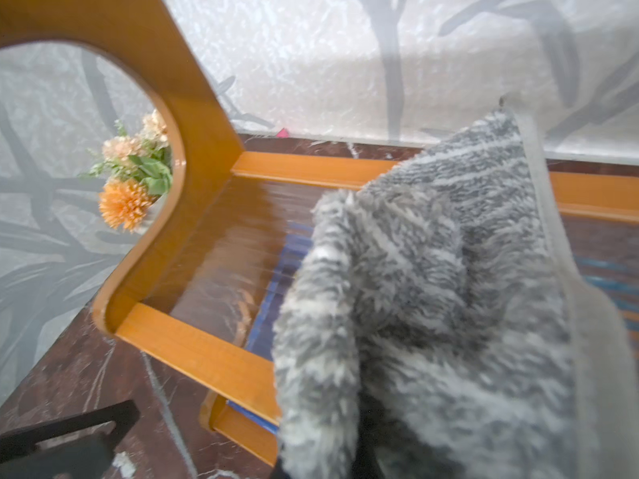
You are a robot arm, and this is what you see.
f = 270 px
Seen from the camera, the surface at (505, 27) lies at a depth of 282 mm.
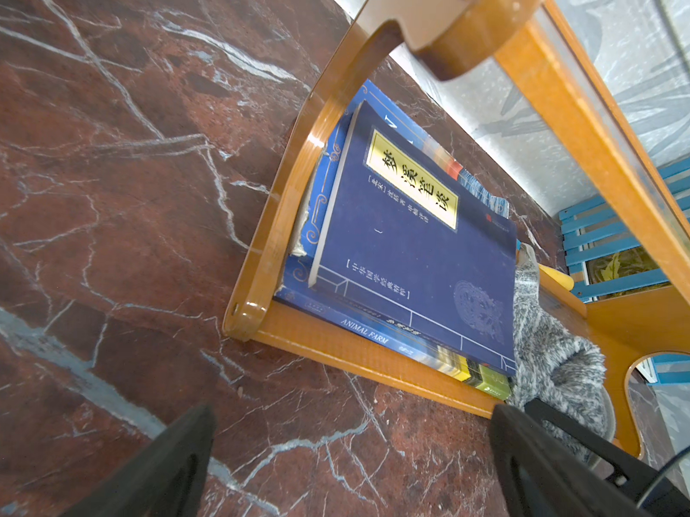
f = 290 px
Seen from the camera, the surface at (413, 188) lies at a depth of 208 mm.
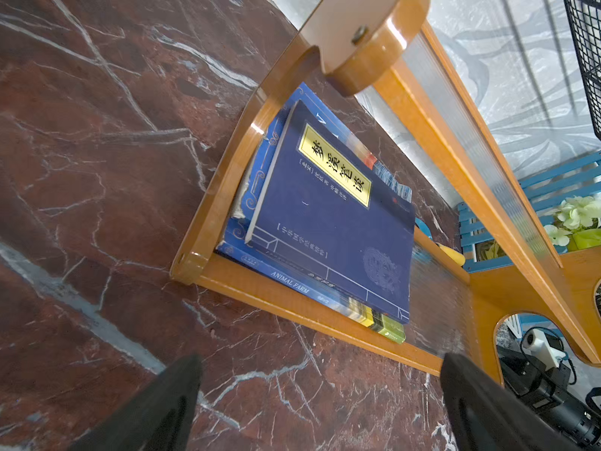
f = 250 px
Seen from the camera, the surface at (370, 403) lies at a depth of 241 mm.
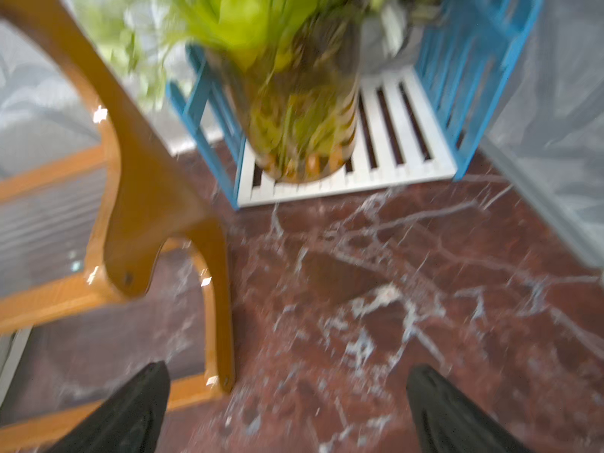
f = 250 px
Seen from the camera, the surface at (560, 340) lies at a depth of 226 mm.
